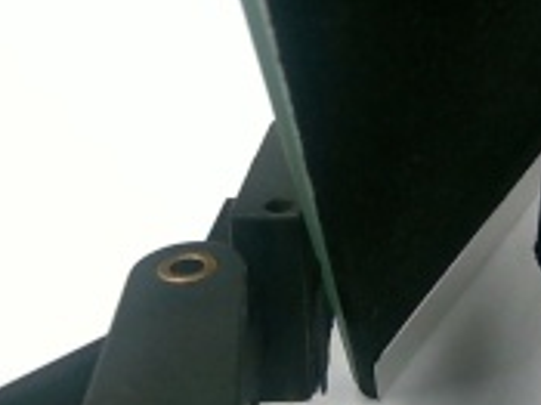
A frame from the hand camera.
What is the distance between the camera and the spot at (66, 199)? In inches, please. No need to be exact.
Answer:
Roughly 7 inches.
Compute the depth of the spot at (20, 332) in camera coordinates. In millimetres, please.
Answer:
Maybe 155 millimetres.
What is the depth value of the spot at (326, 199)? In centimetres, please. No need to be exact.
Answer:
I'd say 7 centimetres.
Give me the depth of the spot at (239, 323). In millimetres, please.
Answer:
69 millimetres, roughly.
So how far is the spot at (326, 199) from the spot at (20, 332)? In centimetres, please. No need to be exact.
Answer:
Roughly 11 centimetres.
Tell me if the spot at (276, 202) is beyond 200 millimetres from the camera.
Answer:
no
